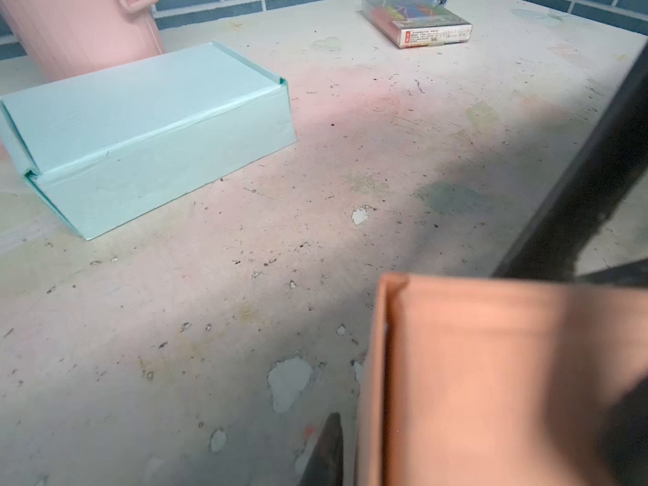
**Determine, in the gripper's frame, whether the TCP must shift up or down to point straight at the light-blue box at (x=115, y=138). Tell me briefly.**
The gripper should go up.

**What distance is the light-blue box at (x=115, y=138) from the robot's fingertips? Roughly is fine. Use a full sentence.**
The Euclidean distance from the gripper fingertips to the light-blue box is 19 centimeters.

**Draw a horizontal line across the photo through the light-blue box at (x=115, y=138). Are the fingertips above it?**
No.

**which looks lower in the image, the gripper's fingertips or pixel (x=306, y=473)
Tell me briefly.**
Pixel (x=306, y=473) is lower in the image.

